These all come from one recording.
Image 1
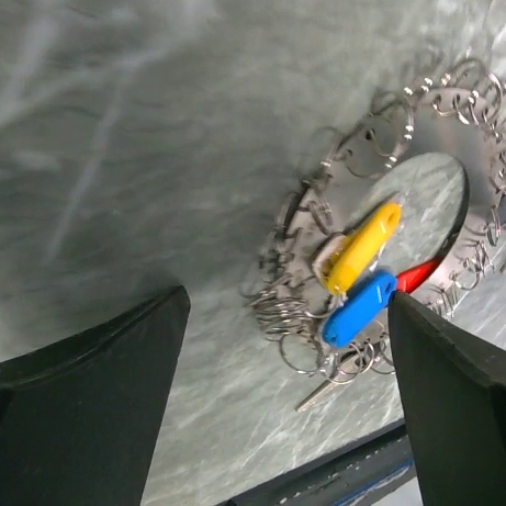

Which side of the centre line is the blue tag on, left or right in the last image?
right
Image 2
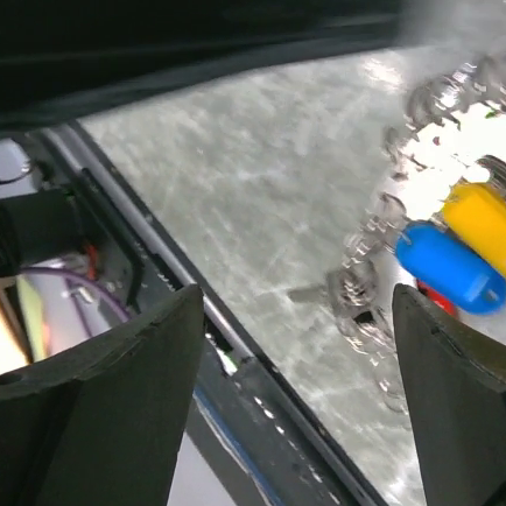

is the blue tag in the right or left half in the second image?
right
